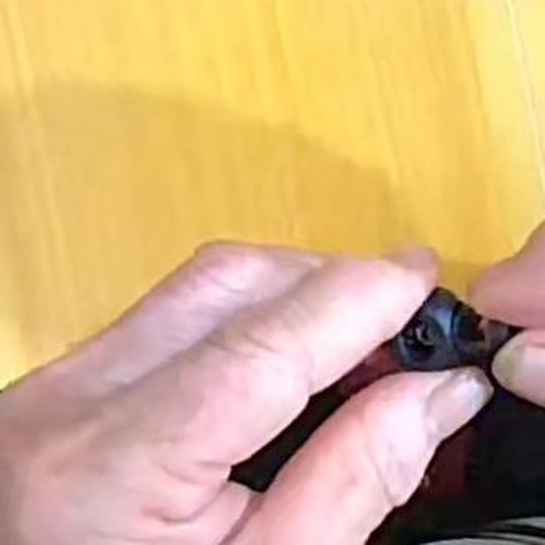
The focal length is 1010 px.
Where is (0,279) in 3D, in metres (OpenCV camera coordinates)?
(-0.084, 0.002, 0.316)

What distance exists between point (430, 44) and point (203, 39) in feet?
0.228

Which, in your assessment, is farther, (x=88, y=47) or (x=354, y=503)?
(x=88, y=47)

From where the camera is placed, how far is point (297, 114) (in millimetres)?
303

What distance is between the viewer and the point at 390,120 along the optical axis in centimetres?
29.7

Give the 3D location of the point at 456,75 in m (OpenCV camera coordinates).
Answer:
(0.055, -0.058, 0.293)

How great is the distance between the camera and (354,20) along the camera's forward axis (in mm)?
298

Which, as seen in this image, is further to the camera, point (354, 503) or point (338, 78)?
point (338, 78)

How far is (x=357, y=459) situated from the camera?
0.189 metres

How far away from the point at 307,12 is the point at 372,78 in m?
0.028

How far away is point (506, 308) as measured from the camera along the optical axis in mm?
184

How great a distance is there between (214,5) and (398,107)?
65 millimetres

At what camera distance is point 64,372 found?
0.185m

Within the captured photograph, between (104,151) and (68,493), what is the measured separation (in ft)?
0.543

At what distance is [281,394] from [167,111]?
156 mm

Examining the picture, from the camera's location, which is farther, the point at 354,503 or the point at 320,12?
the point at 320,12

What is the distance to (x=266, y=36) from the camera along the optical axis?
0.303m

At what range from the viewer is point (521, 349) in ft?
0.608

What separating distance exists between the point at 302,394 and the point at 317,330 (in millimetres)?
12

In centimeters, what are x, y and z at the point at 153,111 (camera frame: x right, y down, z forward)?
(-3.7, -5.0, 31.0)

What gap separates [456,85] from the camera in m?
0.293
